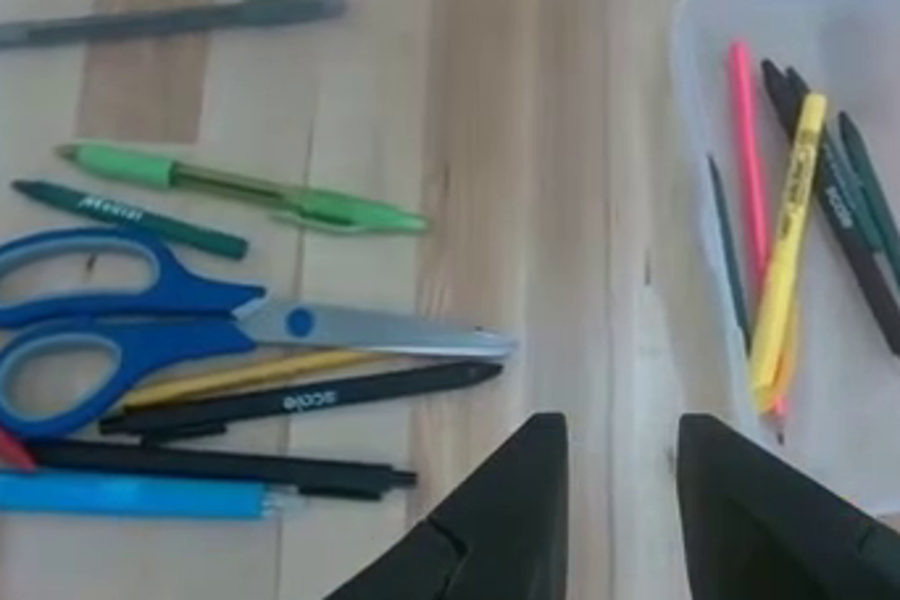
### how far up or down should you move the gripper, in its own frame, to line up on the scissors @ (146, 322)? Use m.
0.061 m down

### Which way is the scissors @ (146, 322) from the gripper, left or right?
left

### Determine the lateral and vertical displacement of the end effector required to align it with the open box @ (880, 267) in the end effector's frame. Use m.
0.133 m right, 0.058 m down

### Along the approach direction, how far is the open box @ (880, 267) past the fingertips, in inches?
9.8 in

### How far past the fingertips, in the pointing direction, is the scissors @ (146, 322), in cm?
19.2 cm

